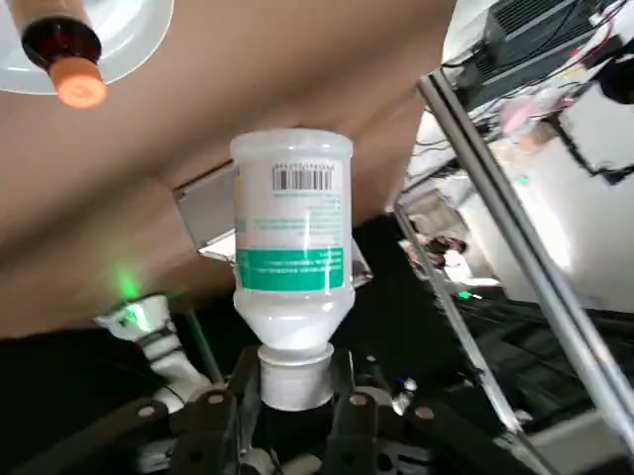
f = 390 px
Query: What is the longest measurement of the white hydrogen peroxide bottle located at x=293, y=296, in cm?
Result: 9.6 cm
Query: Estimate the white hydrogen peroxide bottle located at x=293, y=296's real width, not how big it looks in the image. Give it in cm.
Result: 4.0 cm
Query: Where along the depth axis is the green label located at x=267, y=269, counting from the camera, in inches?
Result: 4.9 in
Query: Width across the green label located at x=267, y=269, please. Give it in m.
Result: 0.013 m
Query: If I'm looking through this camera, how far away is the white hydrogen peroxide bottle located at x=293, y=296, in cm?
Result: 12.5 cm
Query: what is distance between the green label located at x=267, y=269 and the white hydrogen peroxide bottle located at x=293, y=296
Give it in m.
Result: 0.012 m
